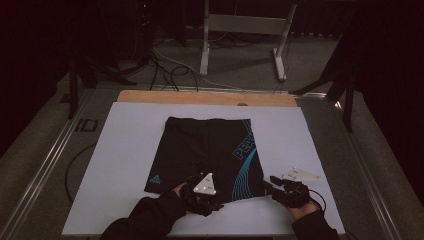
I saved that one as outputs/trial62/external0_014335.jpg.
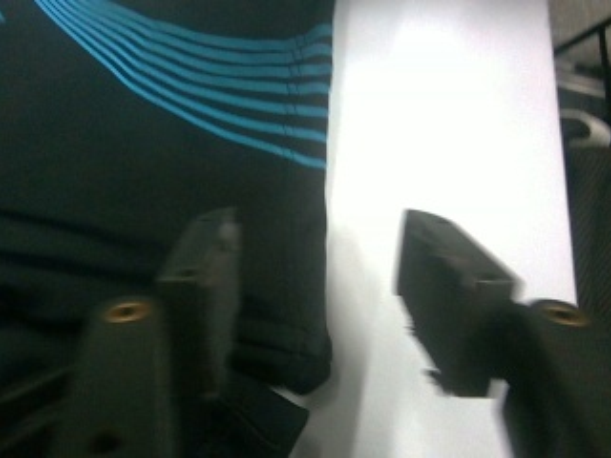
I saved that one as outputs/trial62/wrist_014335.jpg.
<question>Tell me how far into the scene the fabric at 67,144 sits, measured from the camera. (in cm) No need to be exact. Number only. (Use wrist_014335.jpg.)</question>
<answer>14</answer>
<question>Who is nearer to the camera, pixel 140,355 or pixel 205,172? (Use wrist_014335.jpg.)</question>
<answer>pixel 140,355</answer>
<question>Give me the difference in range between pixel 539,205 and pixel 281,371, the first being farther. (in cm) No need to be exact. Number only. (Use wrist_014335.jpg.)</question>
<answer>5</answer>
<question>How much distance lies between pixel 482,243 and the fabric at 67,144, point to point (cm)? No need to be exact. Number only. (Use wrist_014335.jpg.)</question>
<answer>15</answer>
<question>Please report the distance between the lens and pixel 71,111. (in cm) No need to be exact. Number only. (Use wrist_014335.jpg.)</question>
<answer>15</answer>
